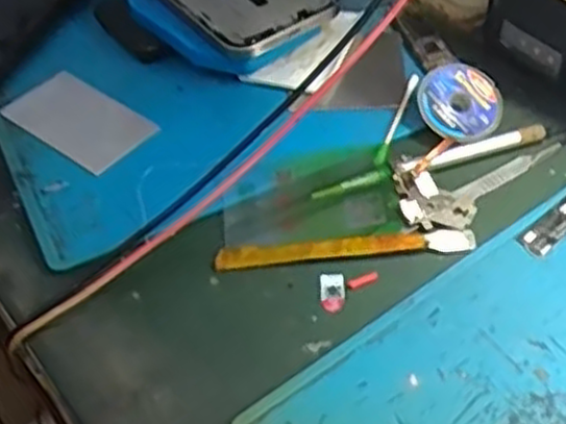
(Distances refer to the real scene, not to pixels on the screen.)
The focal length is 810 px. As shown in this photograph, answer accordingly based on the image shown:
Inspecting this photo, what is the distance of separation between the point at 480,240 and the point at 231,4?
0.638ft

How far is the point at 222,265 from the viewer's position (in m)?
0.379

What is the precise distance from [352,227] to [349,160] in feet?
0.125

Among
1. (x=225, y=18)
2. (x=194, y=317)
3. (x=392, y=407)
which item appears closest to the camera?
(x=392, y=407)

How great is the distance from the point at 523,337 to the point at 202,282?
0.145m

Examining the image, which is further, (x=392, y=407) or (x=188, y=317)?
(x=188, y=317)

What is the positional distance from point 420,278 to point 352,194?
0.194 feet

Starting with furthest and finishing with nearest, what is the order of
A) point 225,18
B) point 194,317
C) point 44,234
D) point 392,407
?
point 225,18 → point 44,234 → point 194,317 → point 392,407

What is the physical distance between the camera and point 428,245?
378mm

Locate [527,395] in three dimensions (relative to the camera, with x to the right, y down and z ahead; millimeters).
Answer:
(99, 74, 322)

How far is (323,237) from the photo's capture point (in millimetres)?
386

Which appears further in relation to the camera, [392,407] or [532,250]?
[532,250]

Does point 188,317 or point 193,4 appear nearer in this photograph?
point 188,317

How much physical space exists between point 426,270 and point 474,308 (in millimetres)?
30

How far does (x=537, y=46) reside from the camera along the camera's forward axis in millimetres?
415

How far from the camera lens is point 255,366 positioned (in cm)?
34.0

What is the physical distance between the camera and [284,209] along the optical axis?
0.398 m

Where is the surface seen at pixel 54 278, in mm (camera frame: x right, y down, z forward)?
(-103, 30, 381)

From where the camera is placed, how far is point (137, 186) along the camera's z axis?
40.0 centimetres

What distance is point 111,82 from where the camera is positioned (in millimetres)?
469

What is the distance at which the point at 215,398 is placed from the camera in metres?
0.331

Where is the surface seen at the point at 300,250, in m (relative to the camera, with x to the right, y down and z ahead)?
(0.009, 0.018, 0.380)
